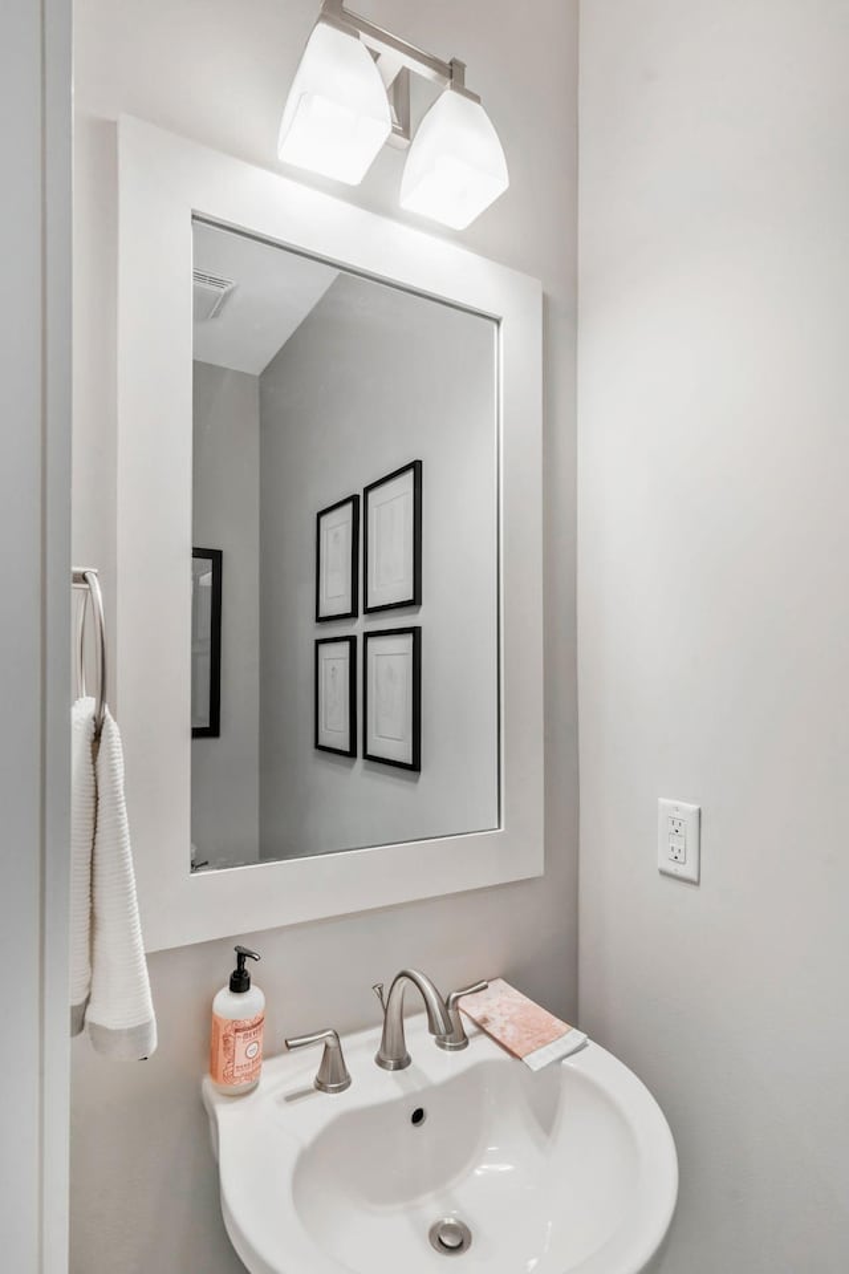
<question>Checking: how far is the chrome towel ring at (100, 640) from the white mirror frame at (169, 542)? Roughly is fine.</question>
<answer>259 millimetres.</answer>
<question>How far apart, point to point, are the white hand towel at (114, 915) and the white outlet cover at (679, 839)? Roughly is fine.</question>
<answer>806 millimetres.</answer>
<question>Tell me the distance from the viewpoint to the chrome towel ring at (100, 640). Roughly is fine.</question>
<answer>833 millimetres.</answer>
<question>What depth would a depth sensor at the camera report for the soap dispenser at (238, 1030)? Roughly is fine.</question>
<answer>1033 millimetres.</answer>
<question>Which is further off, the pink folded washcloth at (522, 1025) or the white hand towel at (114, 915)?</question>
<answer>The pink folded washcloth.</answer>
<question>How far into the scene is pixel (522, 865), counting from the camera? Roughly is fine.</question>
<answer>1359 millimetres.</answer>
